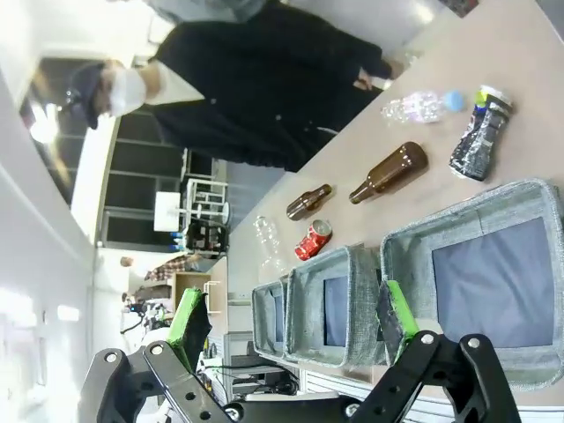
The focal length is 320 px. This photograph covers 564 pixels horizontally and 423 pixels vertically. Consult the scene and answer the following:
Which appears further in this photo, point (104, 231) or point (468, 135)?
point (104, 231)

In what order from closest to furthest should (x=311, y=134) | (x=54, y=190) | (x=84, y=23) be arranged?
(x=311, y=134)
(x=54, y=190)
(x=84, y=23)

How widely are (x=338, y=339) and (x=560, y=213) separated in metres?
0.557

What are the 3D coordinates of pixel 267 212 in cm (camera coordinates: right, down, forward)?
(-5.7, -1.7, 121.2)

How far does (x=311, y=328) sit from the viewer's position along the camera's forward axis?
2.496 ft

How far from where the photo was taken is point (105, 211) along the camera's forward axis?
520.9cm

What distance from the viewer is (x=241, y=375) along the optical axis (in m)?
2.016

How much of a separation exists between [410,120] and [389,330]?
527 mm

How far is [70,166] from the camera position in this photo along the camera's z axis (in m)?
4.547

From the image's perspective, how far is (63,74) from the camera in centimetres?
421.1

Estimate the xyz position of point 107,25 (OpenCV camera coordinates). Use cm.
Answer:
(-275.9, -302.3, 388.1)

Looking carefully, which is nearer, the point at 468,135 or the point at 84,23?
the point at 468,135

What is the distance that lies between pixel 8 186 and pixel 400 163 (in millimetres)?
2905

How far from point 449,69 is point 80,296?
16.047 feet

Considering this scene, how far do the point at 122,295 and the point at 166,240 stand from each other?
1.277 meters

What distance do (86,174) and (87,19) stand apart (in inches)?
104.76

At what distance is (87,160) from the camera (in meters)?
4.959

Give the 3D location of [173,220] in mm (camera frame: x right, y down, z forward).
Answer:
(-1703, 54, 4819)

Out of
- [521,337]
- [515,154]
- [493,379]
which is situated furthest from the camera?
[515,154]

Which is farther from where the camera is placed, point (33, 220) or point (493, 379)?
point (33, 220)

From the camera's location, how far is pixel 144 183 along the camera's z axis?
18.548 ft

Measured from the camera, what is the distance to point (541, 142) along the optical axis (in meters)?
0.307

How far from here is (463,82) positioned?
0.428 m
